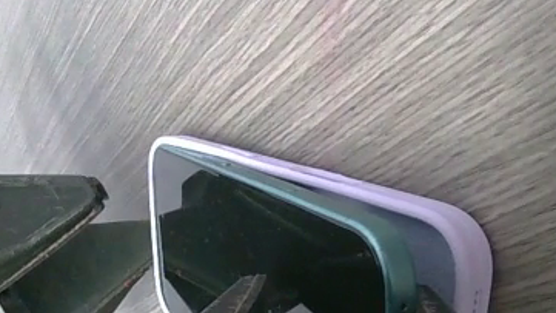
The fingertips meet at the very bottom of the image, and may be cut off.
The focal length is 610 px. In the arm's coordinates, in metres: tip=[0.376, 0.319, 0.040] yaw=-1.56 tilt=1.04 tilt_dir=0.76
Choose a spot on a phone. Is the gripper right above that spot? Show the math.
Phone: pixel (227, 222)
Going straight down, the gripper lands at: (332, 301)
Offset right in the picture ≈ -0.049 m
Offset up in the picture ≈ 0.013 m
Picture right, in the arm's axes = (cos(yaw), sin(yaw)) = (cos(-1.56), sin(-1.56)) = (0.011, -1.000)
Picture up, in the arm's axes = (-sin(yaw), cos(yaw)) = (1.000, 0.011)
Move = offset right · picture right + offset up · picture up = -0.049 · (0.011, -1.000) + 0.013 · (1.000, 0.011) = (0.012, 0.049) m
New position = tip + move = (0.376, 0.319) + (0.012, 0.049) = (0.388, 0.368) m
Length of the move = √(0.012² + 0.049²) = 0.050 m
Lined up (within 0.02 m)? 0.050 ≥ 0.02, so no
